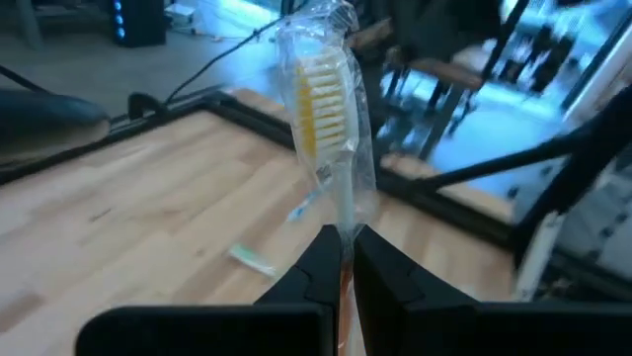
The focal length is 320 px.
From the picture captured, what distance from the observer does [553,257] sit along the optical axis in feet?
1.834

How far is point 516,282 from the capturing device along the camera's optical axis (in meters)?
0.505

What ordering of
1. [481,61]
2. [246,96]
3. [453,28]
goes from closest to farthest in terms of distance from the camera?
[453,28], [246,96], [481,61]

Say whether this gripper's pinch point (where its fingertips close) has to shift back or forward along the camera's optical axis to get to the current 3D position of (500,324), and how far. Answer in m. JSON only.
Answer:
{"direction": "back", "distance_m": 0.074}

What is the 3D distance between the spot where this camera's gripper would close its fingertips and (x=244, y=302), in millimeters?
331

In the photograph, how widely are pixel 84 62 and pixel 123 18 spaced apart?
2.167 ft

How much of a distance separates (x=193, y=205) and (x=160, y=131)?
0.790ft

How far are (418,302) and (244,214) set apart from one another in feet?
1.576

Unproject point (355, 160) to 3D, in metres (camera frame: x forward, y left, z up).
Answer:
(0.110, -0.013, 0.007)

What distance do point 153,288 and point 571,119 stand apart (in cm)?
511.8

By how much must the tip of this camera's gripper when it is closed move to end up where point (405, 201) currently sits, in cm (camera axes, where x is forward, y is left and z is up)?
(51.8, -16.1, -2.0)

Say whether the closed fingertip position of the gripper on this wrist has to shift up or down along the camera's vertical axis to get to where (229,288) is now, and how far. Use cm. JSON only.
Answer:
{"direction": "down", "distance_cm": 11.7}

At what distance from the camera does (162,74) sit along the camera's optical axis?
113.13 inches

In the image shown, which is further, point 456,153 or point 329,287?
point 456,153

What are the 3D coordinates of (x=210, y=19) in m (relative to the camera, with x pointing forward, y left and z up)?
(4.440, 1.501, 2.260)

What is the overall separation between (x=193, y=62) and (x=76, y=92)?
118.5 cm

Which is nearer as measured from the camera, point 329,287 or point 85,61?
point 329,287

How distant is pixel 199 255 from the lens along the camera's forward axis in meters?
0.435

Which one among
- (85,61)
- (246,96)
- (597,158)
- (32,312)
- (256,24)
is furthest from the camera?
(256,24)

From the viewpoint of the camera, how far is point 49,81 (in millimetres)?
2358

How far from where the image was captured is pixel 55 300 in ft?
1.147

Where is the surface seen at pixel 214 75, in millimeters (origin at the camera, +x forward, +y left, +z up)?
(3088, 1002, 1020)

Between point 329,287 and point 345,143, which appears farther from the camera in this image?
point 345,143

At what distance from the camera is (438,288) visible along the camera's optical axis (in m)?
0.064

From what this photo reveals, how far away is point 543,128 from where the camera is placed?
3859 millimetres

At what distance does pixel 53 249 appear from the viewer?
1.300ft

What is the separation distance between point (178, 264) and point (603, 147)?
0.602 m
